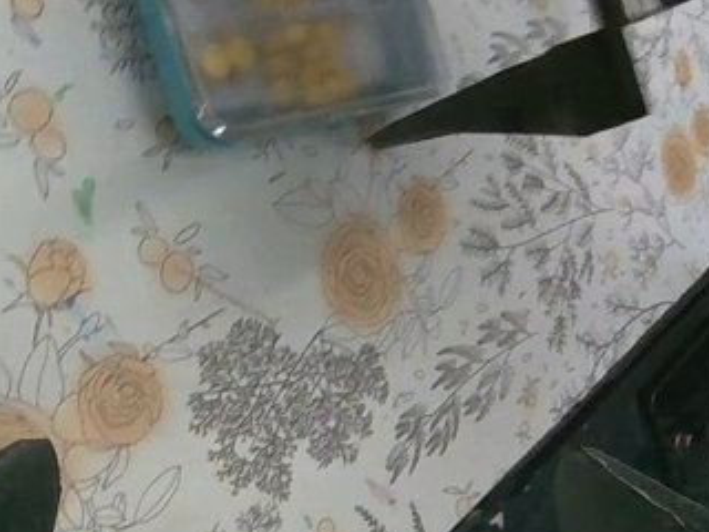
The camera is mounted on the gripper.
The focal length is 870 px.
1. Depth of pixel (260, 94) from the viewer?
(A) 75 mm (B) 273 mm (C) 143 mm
B
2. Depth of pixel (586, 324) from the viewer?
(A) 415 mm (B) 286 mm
A
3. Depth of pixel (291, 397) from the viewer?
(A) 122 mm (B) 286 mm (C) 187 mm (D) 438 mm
B
